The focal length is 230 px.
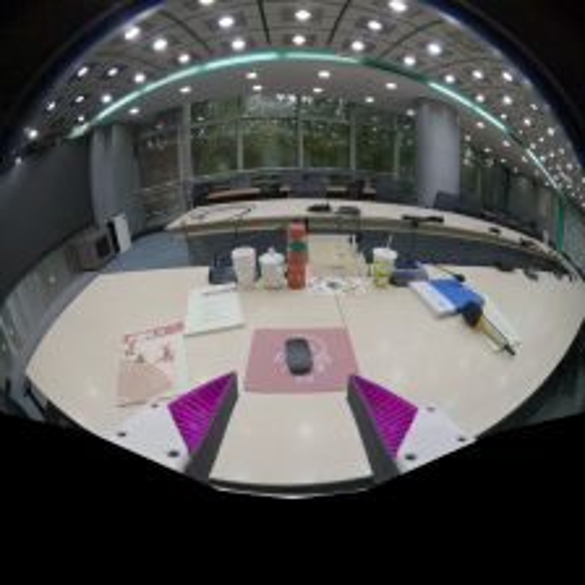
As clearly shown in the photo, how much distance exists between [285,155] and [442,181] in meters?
3.474

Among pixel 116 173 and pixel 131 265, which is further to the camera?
pixel 116 173

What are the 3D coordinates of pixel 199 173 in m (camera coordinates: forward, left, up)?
(4.512, 2.178, 2.763)

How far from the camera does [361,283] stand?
0.846 metres

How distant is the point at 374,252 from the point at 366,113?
5.697 meters

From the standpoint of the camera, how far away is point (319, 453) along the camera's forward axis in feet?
1.094

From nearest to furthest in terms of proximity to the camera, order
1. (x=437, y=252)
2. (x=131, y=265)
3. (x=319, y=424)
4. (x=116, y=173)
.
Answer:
(x=319, y=424)
(x=437, y=252)
(x=131, y=265)
(x=116, y=173)

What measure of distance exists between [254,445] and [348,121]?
240.57 inches

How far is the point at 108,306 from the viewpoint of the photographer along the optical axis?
72.5 centimetres

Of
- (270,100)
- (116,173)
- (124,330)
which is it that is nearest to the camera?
(124,330)

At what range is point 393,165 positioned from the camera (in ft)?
16.320

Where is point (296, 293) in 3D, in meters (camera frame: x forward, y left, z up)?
(0.791, -0.012, -0.007)

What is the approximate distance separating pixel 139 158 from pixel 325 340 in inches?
238.87

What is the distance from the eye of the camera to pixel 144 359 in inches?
19.92

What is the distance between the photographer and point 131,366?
1.560ft

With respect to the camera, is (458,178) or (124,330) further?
(458,178)

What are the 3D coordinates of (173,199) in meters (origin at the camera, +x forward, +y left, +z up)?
(4.619, 2.856, 2.204)

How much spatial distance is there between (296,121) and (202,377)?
557.4 cm

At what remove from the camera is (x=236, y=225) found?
6.150 feet

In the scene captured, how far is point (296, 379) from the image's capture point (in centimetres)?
48.3

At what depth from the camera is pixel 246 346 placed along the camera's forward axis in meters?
0.578

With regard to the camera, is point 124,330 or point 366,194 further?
point 366,194

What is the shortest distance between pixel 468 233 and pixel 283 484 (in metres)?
2.668
